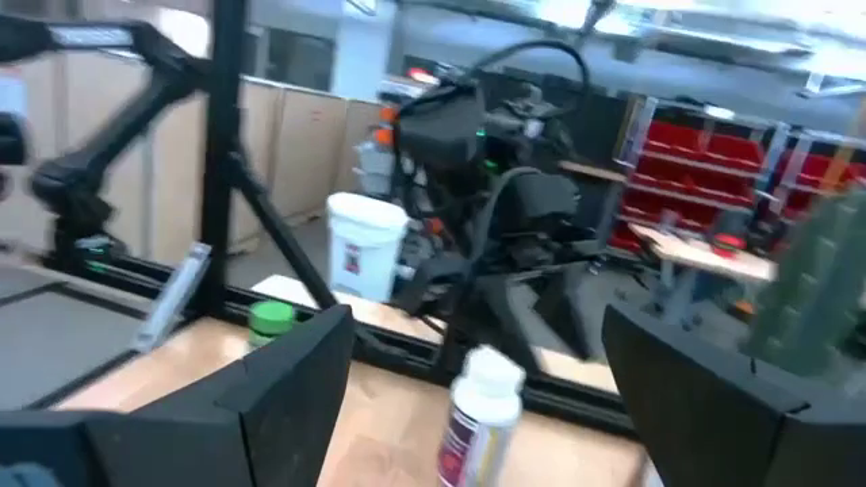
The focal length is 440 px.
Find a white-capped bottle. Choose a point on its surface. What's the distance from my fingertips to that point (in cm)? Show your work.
Where the fingertips would meet: pixel (476, 321), depth ≈ 10.9 cm
White-capped bottle: pixel (485, 387), depth ≈ 39.5 cm
Ahead = object depth − fingertip depth = 39.5 − 10.9 = 28.6 cm
Right of the fingertips ≈ 3.5 cm
Down from the fingertips ≈ 10.8 cm
Straight-line distance = √(ahead² + right² + down²) = √(28.6² + 3.5² + 10.8²) = 30.8 cm
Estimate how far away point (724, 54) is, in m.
4.137
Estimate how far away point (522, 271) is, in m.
0.346
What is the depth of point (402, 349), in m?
0.629
